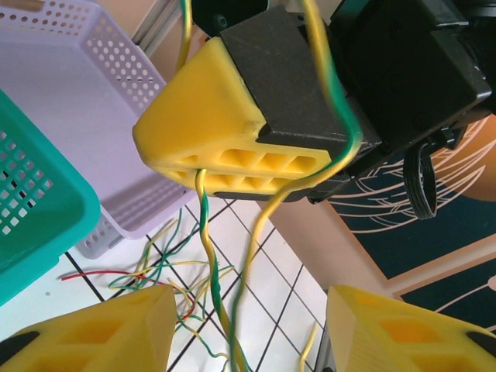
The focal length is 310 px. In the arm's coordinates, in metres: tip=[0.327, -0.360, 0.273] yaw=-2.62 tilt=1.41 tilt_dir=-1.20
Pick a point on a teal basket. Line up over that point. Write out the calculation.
Teal basket: at (49, 204)
Spot straight below the gripper: below the image
Gap right in the image ≈ -0.061 m
Gap up in the image ≈ 0.139 m
Image right, in the arm's axes = (cos(yaw), sin(yaw)) = (cos(-2.62), sin(-2.62)) = (-0.867, -0.498)
Image up, in the arm's axes = (-sin(yaw), cos(yaw)) = (0.498, -0.867)
Move = gap right × image right + gap up × image up = -0.061 × (-0.867, -0.498) + 0.139 × (0.498, -0.867) = (0.122, -0.090) m
New position = tip + move = (0.327, -0.360) + (0.122, -0.090) = (0.449, -0.450) m
Length of the move = √(0.122² + (-0.090)²) = 0.152 m
Already lined up (within 0.02 m)? 0.152 ≥ 0.02, so no
